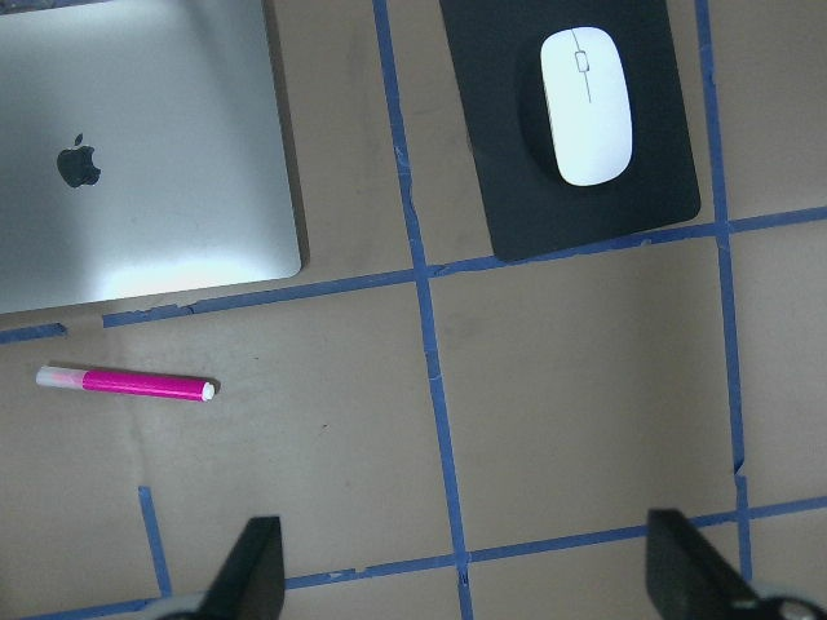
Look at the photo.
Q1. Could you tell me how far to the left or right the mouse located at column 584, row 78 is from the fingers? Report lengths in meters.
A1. right by 0.105m

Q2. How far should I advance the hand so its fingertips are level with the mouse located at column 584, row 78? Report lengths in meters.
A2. 0.288m

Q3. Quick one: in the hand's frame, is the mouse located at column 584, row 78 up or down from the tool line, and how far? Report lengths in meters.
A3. up by 0.195m

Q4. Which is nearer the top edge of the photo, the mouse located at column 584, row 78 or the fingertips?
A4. the mouse located at column 584, row 78

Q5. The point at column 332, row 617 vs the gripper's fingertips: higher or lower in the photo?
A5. lower

